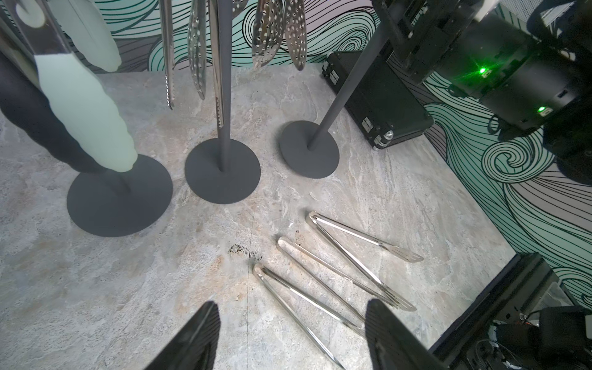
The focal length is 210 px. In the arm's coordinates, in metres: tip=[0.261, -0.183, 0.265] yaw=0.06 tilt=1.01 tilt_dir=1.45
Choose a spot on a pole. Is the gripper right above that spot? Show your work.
Pole: pixel (379, 39)
Where the gripper would land: (245, 311)
Error right in the picture ≈ 0.117 m
Error up in the picture ≈ 0.284 m
Picture right, in the arm's axes = (cos(yaw), sin(yaw)) = (cos(0.06), sin(0.06)) = (0.998, 0.060)
Picture up, in the arm's axes = (-sin(yaw), cos(yaw)) = (-0.060, 0.998)
Move = error right * picture right + error up * picture up = 0.117 * (0.998, 0.060) + 0.284 * (-0.060, 0.998) = (0.100, 0.290) m
Target = tip + move = (0.261, -0.183) + (0.100, 0.290) = (0.361, 0.107) m
Length of the move = sqrt(0.100^2 + 0.290^2) = 0.307 m
Lined up (within 0.02 m)? 0.307 >= 0.02, so no
